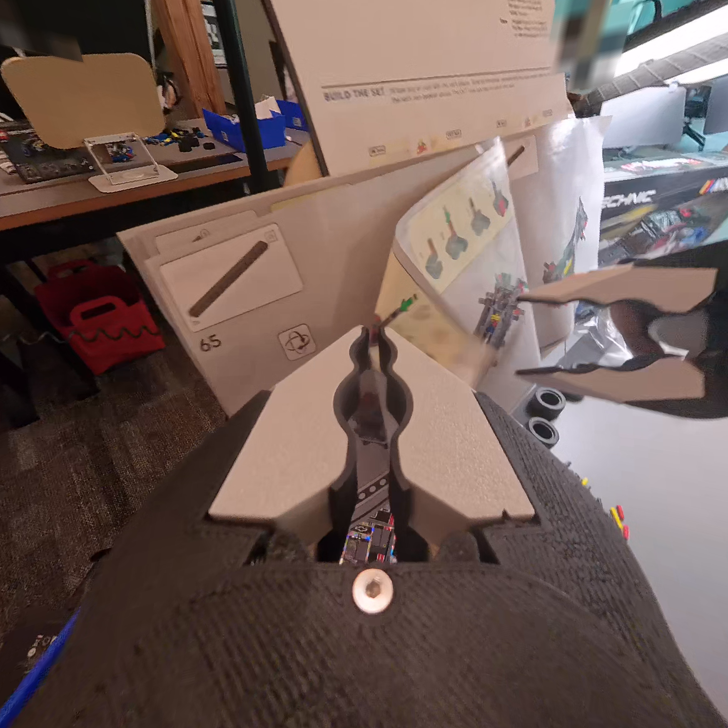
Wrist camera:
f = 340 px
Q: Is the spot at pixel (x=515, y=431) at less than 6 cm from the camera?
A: no
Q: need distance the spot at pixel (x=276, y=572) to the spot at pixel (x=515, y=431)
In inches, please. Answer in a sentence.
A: Between the spot at pixel (x=276, y=572) and the spot at pixel (x=515, y=431), the distance is 2.5 in.
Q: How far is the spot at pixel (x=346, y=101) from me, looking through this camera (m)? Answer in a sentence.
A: Seen from the camera, the spot at pixel (x=346, y=101) lies at a depth of 0.185 m.
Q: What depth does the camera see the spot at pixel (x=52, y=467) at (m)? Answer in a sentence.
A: From the lens, the spot at pixel (x=52, y=467) is about 1.213 m away.
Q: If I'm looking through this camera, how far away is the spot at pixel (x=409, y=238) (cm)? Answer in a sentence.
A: From where the picture was taken, the spot at pixel (x=409, y=238) is about 17.3 cm away.
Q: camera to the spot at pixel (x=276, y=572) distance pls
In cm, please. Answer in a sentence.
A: The distance from the camera to the spot at pixel (x=276, y=572) is 5.4 cm.
